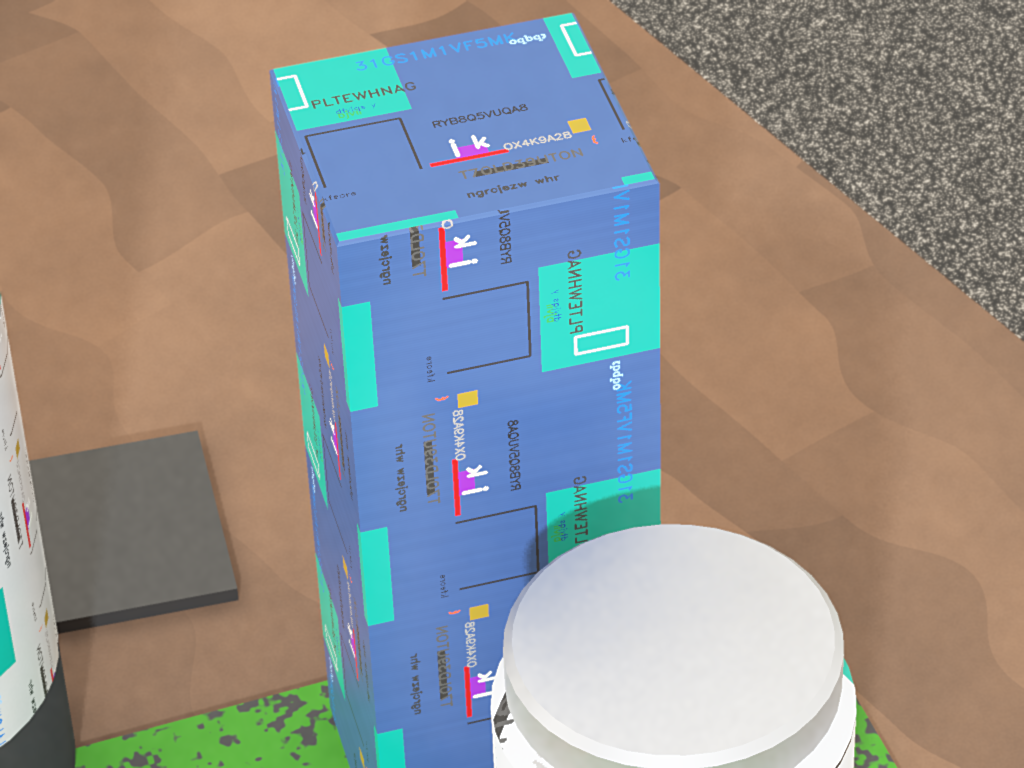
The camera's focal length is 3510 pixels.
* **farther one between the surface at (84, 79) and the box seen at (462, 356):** surface at (84, 79)
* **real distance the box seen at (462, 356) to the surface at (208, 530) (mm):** 226
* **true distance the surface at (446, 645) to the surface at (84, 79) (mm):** 381
